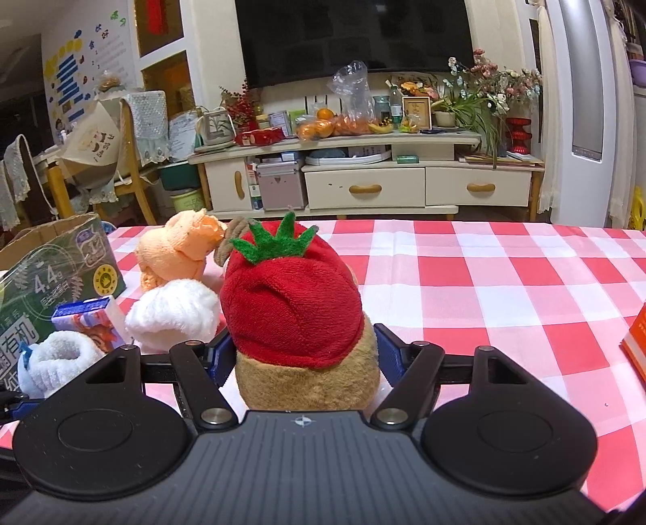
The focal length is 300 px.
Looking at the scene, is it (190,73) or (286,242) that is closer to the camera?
(286,242)

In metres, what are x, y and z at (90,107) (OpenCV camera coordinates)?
(-1.040, -0.700, 1.017)

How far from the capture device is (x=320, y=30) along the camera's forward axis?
1.123m

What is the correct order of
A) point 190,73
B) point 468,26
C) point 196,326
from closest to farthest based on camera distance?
point 196,326 → point 468,26 → point 190,73

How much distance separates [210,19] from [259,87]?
551 mm

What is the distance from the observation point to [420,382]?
2.63 inches

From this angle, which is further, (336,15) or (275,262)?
(336,15)

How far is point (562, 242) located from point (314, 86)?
1.369 meters

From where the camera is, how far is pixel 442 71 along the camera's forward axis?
1.092 metres

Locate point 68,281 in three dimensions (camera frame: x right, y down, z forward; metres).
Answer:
(-0.237, 0.028, 0.225)

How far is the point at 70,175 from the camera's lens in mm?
1178

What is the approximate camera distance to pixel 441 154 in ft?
3.641

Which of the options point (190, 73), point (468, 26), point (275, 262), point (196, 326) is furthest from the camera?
point (190, 73)

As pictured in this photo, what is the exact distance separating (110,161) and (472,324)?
164.0 cm

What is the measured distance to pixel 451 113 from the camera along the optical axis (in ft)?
3.623

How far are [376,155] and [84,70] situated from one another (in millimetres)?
2295

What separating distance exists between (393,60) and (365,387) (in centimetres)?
143.6

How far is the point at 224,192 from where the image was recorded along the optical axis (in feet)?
4.655

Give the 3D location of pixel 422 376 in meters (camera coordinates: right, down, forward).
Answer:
(0.030, 0.032, 0.070)

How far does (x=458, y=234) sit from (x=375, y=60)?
120.8cm

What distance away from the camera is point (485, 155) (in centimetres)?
105.0

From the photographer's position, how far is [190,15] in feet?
3.944

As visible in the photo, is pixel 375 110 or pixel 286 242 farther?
pixel 375 110
